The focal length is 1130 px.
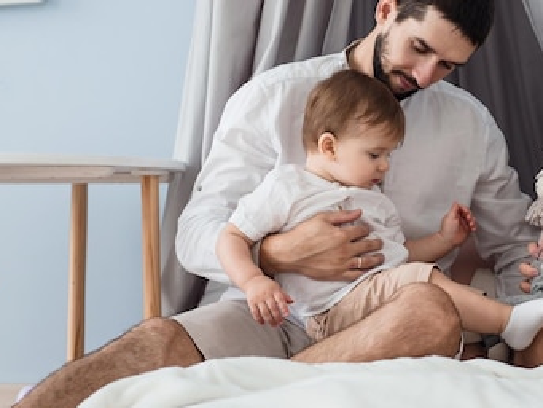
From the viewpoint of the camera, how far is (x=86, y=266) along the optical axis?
3044 mm

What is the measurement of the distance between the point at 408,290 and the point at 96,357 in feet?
1.58

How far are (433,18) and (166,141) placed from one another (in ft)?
3.55

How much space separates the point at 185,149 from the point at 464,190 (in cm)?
61

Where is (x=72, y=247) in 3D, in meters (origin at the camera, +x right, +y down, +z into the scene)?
(-0.48, 0.11, 2.79)

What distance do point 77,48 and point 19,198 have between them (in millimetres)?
429

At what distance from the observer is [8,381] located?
3.10m

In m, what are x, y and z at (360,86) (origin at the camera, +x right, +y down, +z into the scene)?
(0.16, -0.21, 2.00)

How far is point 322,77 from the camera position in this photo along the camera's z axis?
7.46 ft

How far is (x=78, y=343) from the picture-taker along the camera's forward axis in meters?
2.77

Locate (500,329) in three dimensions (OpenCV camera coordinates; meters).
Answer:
(0.38, 0.21, 1.88)

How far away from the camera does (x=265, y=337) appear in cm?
203

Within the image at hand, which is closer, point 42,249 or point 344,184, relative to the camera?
point 344,184

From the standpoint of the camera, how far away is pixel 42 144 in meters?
3.09

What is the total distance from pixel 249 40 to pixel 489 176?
1.93 ft

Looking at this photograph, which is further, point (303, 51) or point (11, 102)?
point (11, 102)

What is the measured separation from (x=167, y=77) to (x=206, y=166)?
79 centimetres

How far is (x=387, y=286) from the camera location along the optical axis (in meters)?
1.93

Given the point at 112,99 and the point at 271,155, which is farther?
the point at 112,99

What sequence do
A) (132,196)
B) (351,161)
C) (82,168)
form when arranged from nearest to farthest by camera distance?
(351,161)
(82,168)
(132,196)

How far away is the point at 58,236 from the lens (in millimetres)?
3077

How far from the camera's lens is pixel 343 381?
4.40 feet

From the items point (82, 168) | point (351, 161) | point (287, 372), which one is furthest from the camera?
point (82, 168)
